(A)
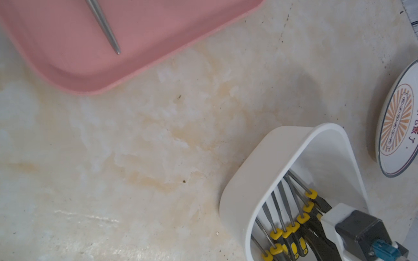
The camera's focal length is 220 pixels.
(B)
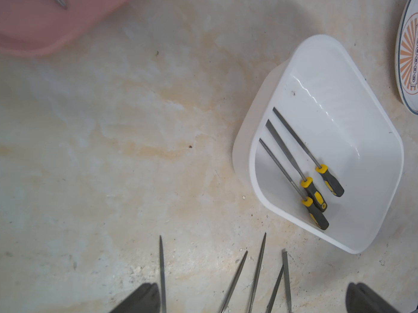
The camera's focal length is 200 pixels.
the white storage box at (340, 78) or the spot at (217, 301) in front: The white storage box at (340, 78).
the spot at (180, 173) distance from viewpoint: 20.8 cm.
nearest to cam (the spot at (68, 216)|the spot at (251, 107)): The spot at (68, 216).
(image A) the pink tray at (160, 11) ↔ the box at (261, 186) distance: 16.1 cm.
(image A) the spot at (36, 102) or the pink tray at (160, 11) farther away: The pink tray at (160, 11).
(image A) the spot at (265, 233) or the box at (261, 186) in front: The box at (261, 186).
